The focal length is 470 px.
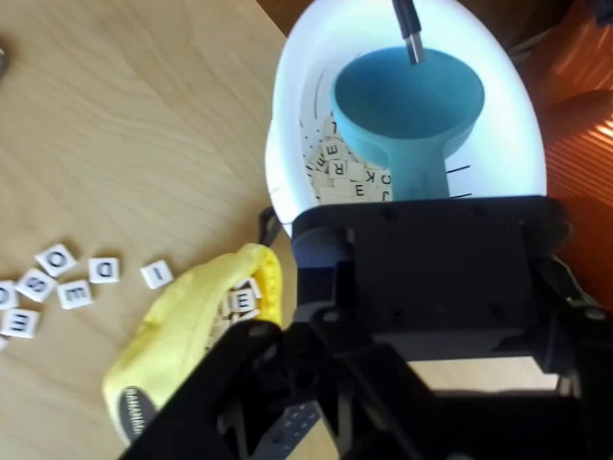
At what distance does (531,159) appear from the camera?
0.41 m

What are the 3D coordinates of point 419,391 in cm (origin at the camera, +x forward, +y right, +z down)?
(8.6, 2.1, 3.0)

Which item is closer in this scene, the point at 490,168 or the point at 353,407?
the point at 353,407

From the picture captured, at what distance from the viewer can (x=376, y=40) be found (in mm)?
378

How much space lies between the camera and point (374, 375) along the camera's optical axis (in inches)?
3.61

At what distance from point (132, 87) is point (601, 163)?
92.9 cm

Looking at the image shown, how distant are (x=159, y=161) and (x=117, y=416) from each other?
20.4cm

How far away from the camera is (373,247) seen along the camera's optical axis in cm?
14.6

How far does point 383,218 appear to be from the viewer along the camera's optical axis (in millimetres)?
151

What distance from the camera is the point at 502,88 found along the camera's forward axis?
1.324 feet

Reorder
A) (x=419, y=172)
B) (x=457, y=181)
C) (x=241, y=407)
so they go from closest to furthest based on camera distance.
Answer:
(x=241, y=407) → (x=419, y=172) → (x=457, y=181)

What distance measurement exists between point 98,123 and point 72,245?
0.10 m

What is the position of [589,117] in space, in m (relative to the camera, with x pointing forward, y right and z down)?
(0.902, 0.571, -0.228)

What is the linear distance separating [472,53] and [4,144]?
37.6 centimetres

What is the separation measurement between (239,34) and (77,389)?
0.34 metres

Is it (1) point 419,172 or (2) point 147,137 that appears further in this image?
(2) point 147,137

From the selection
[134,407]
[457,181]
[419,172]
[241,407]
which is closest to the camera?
[241,407]

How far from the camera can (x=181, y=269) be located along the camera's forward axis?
41.1 cm

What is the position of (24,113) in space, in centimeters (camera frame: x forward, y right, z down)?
(37.7, -21.2, -8.8)

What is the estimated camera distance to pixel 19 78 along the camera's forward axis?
1.240ft

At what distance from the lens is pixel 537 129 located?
1.337 feet

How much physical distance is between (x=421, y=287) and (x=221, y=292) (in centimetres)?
25.4

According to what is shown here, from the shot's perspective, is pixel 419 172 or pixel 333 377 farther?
pixel 419 172
